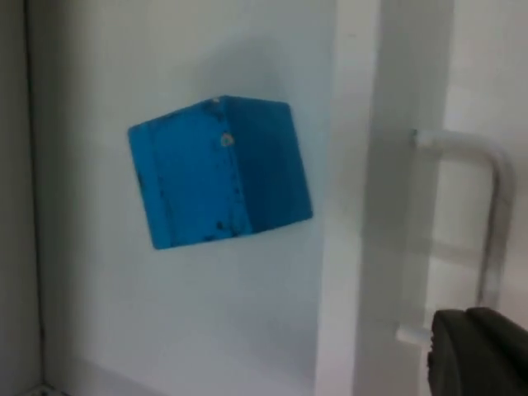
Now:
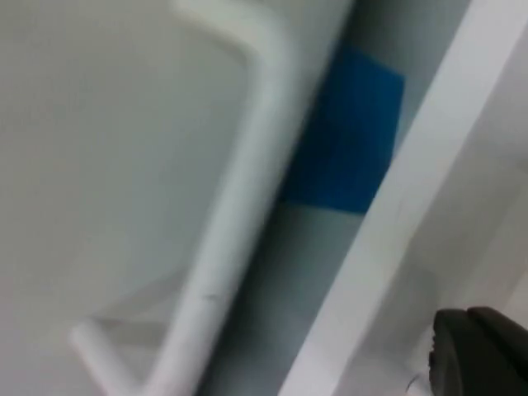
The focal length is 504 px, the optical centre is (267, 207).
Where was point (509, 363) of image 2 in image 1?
on the gripper
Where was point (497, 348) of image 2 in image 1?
on the gripper
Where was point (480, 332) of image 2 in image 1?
on the gripper
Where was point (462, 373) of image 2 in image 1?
on the gripper
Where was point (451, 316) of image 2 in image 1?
on the gripper
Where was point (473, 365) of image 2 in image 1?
on the gripper
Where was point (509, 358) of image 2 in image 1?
on the gripper
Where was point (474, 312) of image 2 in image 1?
on the gripper
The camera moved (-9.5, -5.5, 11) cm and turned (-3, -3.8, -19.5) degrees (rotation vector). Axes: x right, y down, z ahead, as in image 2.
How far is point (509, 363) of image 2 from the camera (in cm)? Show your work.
In image 1: it moves with the camera, so can't triangulate
Depth ≈ 9.2 cm
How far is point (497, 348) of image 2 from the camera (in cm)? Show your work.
In image 1: it moves with the camera, so can't triangulate
Depth ≈ 9.7 cm
